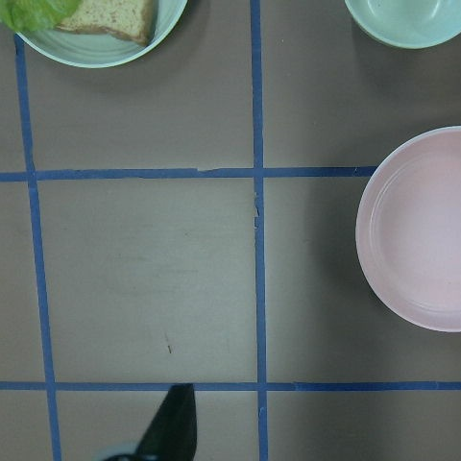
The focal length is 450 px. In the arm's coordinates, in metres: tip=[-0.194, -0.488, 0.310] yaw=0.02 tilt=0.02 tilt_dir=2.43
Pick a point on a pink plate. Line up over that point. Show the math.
Pink plate: at (456, 230)
Where the gripper would land: (310, 254)
Offset right in the image ≈ 0.154 m
Offset up in the image ≈ 0.024 m
Image right, in the arm's axes = (cos(yaw), sin(yaw)) = (cos(0.02), sin(0.02)) = (1.000, 0.020)
Image up, in the arm's axes = (-sin(yaw), cos(yaw)) = (-0.020, 1.000)
Move = offset right × image right + offset up × image up = 0.154 × (1.000, 0.020) + 0.024 × (-0.020, 1.000) = (0.154, 0.027) m
New position = tip + move = (-0.194, -0.488) + (0.154, 0.027) = (-0.040, -0.461) m
Distance to move = √(0.154² + 0.027²) = 0.156 m
Lined up to begin with (within 0.02 m)? 0.156 ≥ 0.02, so no
